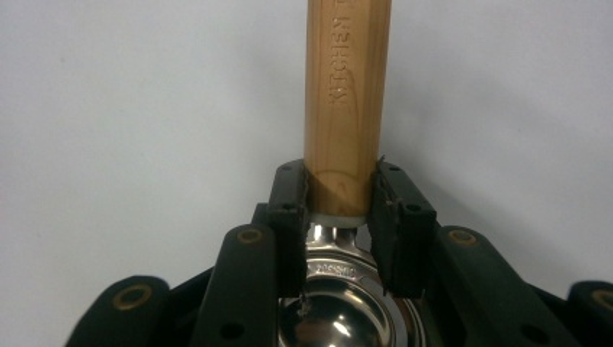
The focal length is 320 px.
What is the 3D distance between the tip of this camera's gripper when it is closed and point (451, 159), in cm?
6.3

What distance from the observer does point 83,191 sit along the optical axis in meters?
0.154

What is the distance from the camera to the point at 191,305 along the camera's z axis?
6.6 cm

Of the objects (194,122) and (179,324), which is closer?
(179,324)

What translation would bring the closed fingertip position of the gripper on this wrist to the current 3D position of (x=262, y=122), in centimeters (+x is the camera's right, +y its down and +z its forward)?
(-3.0, -3.1, 3.8)

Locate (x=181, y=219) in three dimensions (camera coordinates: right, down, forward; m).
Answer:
(-0.058, 0.021, 0.146)

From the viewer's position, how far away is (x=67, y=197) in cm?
15.4

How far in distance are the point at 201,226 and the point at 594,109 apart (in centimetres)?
18.2

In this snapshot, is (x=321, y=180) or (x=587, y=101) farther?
(x=587, y=101)

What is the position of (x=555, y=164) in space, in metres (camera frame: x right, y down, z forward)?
(0.107, -0.004, 0.134)

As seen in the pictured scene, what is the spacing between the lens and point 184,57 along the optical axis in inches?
6.38

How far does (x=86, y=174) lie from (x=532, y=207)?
0.207m

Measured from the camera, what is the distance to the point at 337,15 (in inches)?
3.32

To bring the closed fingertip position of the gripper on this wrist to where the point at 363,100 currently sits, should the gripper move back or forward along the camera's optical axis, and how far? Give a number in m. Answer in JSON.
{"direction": "back", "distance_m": 0.024}

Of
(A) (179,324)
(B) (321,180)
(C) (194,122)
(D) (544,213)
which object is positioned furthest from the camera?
(C) (194,122)

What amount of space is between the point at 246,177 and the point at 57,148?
10.2 cm

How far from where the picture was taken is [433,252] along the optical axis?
7.3cm

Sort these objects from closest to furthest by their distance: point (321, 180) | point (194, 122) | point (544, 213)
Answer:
point (321, 180), point (544, 213), point (194, 122)

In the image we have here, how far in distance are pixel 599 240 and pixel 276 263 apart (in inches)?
5.51

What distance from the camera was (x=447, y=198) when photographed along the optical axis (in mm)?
136

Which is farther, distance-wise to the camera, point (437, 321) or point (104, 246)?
point (104, 246)

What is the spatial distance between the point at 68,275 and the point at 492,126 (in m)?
0.206

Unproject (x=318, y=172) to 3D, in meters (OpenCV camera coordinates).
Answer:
(0.004, 0.000, 0.095)

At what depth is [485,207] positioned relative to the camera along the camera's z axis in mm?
133

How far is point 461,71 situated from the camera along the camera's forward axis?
5.73 inches

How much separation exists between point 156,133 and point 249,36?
0.222 ft

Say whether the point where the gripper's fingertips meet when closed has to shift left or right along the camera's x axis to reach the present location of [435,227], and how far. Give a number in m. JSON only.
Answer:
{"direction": "right", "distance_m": 0.023}
